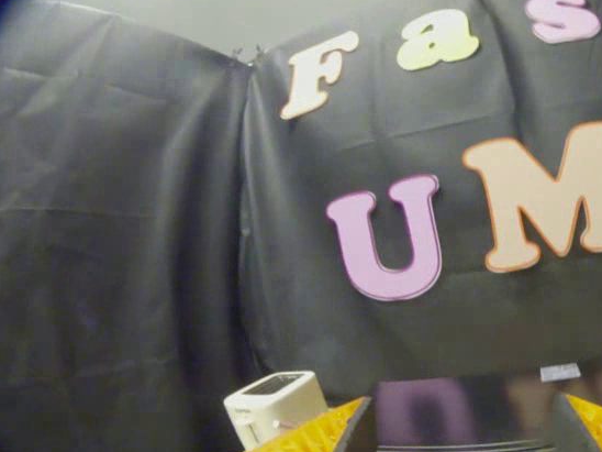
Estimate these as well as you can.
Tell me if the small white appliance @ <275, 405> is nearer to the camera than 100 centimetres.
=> Yes.
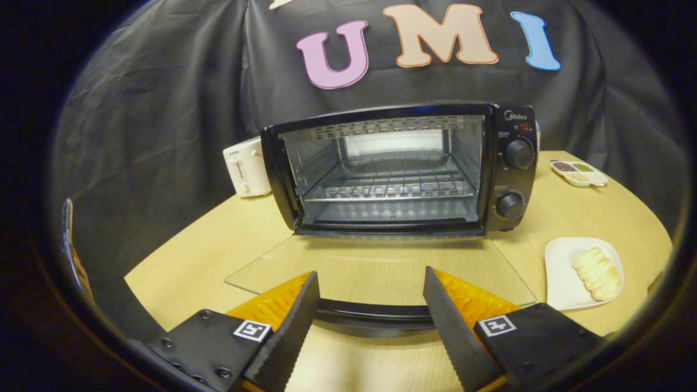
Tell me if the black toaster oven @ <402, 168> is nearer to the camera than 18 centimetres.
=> No.
